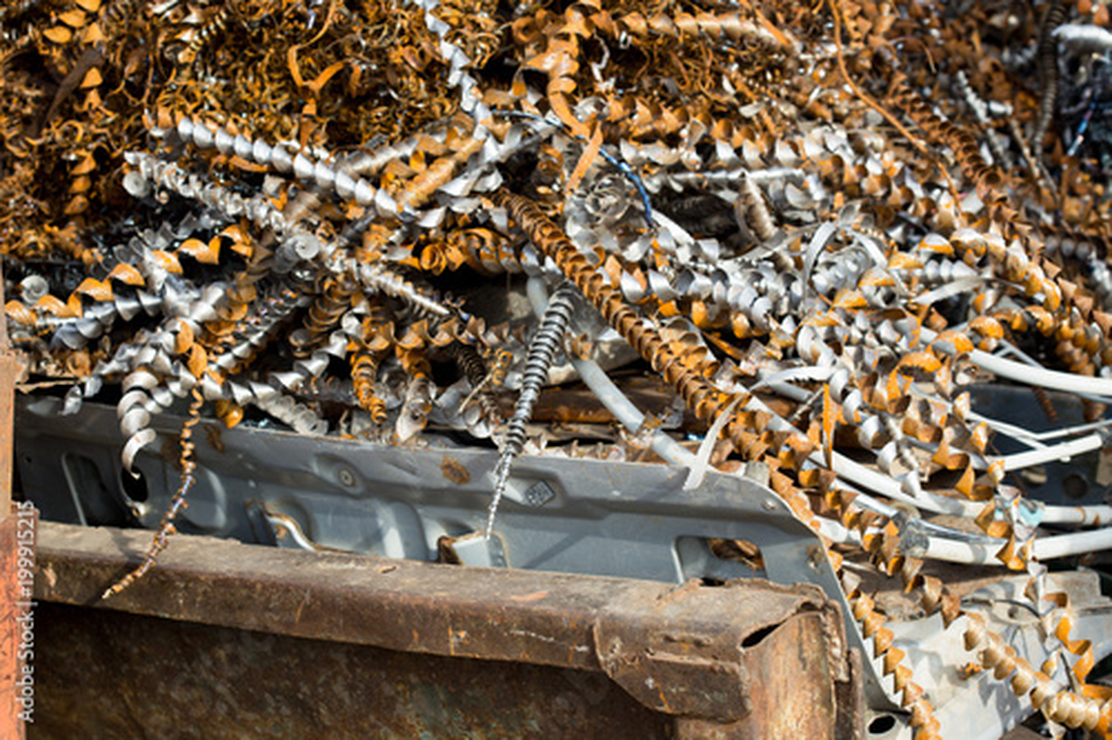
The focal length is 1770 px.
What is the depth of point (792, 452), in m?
2.342
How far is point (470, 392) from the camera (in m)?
2.595
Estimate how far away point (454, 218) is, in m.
2.680
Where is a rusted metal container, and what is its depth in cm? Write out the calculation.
Position in the image: (419, 650)
Edges: (38, 630), (859, 670)
Size in pixels = sqrt((859 - 38)**2 + (670 - 630)**2) = 822 px
Actual size ~ 105.0 cm
Depth = focal length * actual size / size in pixels = 1770 * 105.0 / 822 = 226.1 cm
